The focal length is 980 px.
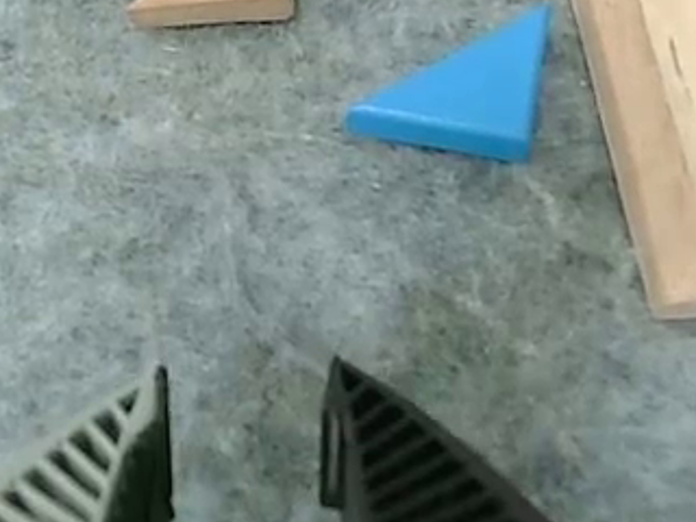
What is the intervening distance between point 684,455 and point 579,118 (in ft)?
0.219

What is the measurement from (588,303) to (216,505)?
0.245 feet

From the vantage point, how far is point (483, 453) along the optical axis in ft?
0.558

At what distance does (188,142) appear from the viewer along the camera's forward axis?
19.6 centimetres

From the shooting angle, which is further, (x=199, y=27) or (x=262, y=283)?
(x=199, y=27)

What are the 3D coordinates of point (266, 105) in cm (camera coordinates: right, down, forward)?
(-1.7, -3.2, 19.9)

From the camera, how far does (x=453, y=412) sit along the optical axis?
17.3 centimetres

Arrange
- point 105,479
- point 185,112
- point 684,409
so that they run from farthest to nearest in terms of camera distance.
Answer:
point 185,112, point 684,409, point 105,479

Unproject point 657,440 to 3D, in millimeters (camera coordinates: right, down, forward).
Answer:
(52, 30, 171)

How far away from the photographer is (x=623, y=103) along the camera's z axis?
19.0 cm

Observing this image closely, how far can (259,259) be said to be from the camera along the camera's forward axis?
185 mm

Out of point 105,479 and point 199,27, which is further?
point 199,27

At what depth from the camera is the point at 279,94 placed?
0.201 metres

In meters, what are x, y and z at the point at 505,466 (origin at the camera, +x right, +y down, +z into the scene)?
(0.026, 0.035, 0.169)

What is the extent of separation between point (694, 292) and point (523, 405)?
3.6 centimetres

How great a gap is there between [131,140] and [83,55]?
0.025m

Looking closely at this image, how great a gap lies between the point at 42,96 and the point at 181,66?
1.18 inches

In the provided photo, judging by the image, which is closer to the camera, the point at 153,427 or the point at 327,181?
the point at 153,427

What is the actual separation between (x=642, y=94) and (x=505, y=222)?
0.037m

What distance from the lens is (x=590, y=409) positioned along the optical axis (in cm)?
17.3

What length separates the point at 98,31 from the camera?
20.8cm

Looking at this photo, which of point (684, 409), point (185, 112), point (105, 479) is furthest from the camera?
point (185, 112)

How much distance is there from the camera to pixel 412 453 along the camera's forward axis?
0.116 metres
